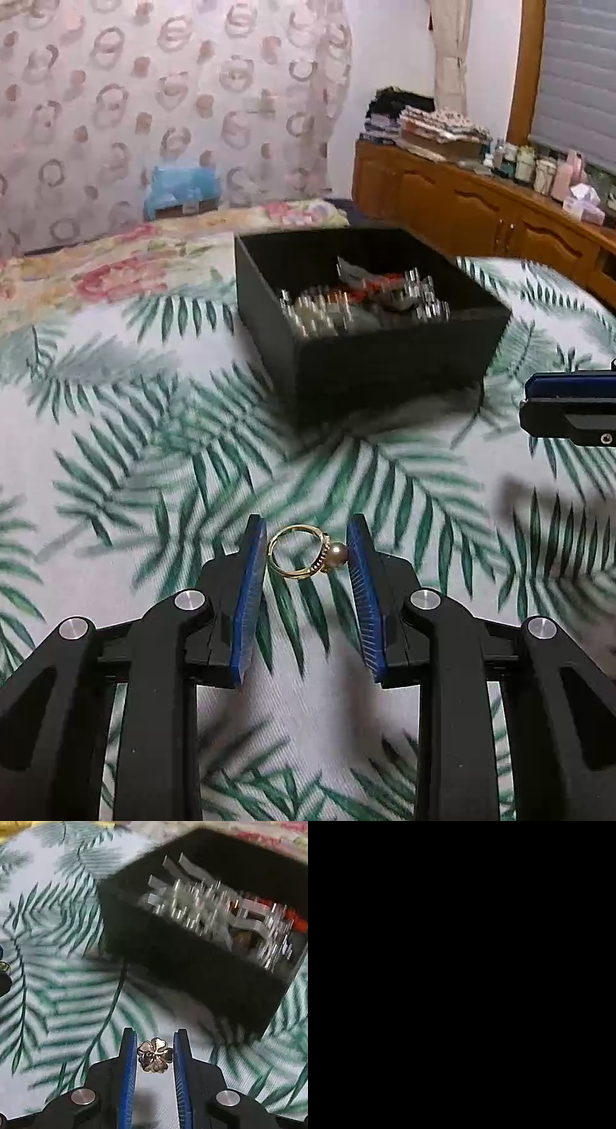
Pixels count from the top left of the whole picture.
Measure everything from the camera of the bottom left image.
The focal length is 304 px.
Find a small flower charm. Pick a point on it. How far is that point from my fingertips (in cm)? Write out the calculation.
Where the fingertips would meet: at (157, 1048), depth ~ 12.9 cm
Small flower charm: at (155, 1054), depth ~ 12.0 cm
Ahead = object depth - fingertip depth = 12.0 - 12.9 = -0.9 cm
Right of the fingertips ~ -0.1 cm
Down from the fingertips ~ 0.0 cm
Straight-line distance = sqrt(ahead**2 + right**2 + down**2) = sqrt((-0.9)**2 + (-0.1)**2 + 0.0**2) = 0.9 cm
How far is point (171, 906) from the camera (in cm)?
22.8
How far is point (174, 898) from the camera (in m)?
0.23
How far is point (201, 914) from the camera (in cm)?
22.1
